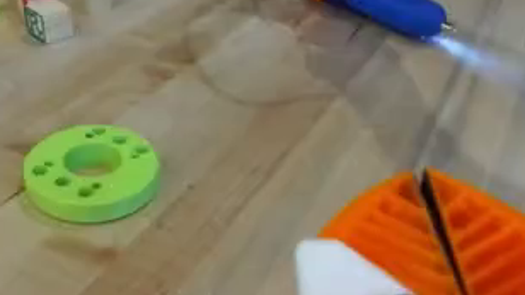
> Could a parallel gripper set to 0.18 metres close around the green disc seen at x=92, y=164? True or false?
True.
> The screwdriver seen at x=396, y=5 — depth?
It's about 65.8 centimetres away.
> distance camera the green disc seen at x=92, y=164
Around 43.5 centimetres.
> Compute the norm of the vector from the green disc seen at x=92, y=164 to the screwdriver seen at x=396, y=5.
38.0 centimetres
